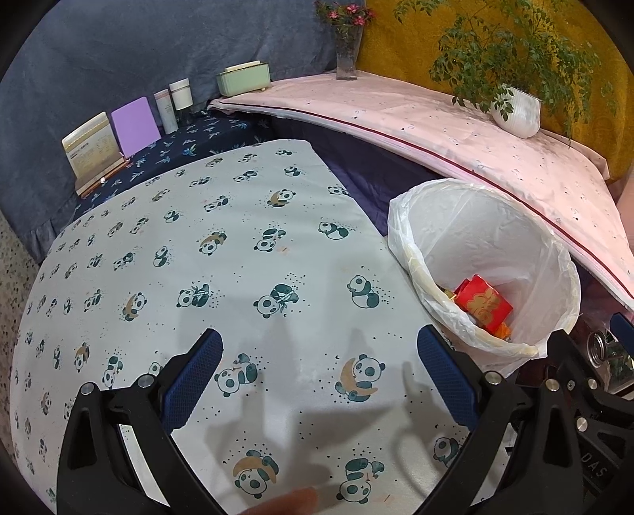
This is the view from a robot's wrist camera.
Does the gap between the lens and pixel <458, 216> exceed 60 cm? Return JSON.
Answer:
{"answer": false}
Report the point-to-point distance between pixel <278, 412> and the green box at <244, 77>. (in cm) No need to be exact. Return JSON.
Answer:
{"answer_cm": 96}
How far from the camera would you say pixel <413, 214> is, in cm? No need to be exact. Return JSON.
Answer:
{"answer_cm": 26}
I need to know: is pixel <341, 150> nearer the camera than the panda-print table at <222, 254> is? Return JSON.
Answer:
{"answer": false}
